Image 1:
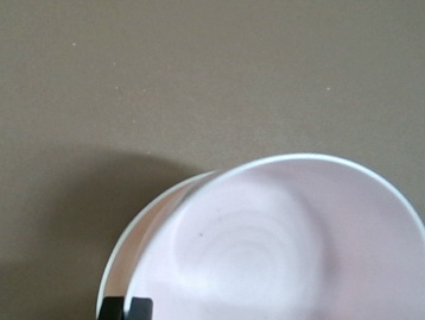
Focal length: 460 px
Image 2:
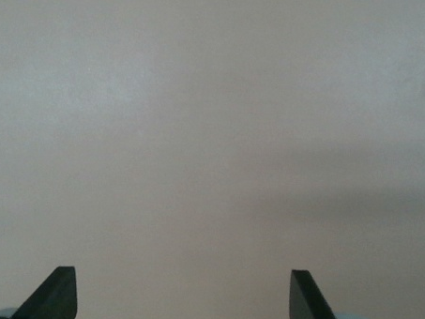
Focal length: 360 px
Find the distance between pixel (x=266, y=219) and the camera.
roughly 62 cm

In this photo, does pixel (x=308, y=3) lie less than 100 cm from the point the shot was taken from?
yes

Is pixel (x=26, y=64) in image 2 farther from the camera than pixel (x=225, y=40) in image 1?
yes

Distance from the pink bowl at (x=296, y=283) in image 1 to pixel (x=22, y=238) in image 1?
roughly 12 cm

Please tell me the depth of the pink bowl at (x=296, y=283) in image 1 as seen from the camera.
roughly 21 cm

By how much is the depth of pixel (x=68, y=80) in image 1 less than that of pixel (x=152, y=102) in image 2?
39 cm

